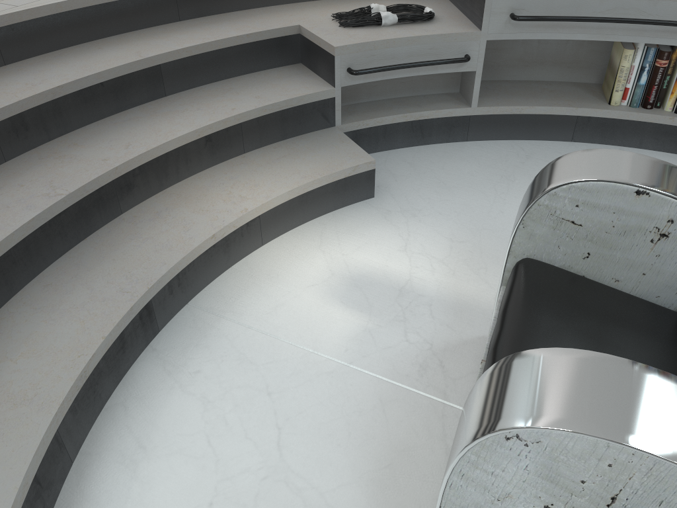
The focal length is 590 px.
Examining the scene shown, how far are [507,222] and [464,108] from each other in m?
0.70

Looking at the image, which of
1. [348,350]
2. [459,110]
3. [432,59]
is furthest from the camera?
[459,110]

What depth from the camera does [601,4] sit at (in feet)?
7.98

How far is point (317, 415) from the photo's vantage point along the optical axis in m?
1.54

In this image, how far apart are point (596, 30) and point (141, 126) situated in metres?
1.91

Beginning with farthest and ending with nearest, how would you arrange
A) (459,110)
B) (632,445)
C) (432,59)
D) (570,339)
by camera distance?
(459,110)
(432,59)
(570,339)
(632,445)

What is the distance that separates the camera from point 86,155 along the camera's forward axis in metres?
1.98

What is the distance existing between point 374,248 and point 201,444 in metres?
0.94

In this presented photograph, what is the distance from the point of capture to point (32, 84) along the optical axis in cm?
204

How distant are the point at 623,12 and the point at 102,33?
2.17m

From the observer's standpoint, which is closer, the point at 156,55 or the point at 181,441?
the point at 181,441

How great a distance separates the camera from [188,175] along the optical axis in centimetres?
220

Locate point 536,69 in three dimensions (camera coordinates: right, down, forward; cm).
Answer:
(99, -84, 294)

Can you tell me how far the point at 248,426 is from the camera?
4.96 feet

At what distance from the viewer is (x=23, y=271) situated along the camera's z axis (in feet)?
5.53

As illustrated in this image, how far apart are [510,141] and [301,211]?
1190mm

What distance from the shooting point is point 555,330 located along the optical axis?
1.19 meters

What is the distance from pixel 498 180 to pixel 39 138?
1790mm

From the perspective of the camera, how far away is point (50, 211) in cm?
174

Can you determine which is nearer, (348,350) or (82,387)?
(82,387)

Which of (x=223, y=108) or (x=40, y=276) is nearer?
(x=40, y=276)

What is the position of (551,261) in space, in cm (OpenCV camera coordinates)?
(50, 6, 138)

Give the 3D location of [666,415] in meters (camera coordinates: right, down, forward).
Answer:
(0.42, 0.23, 0.75)
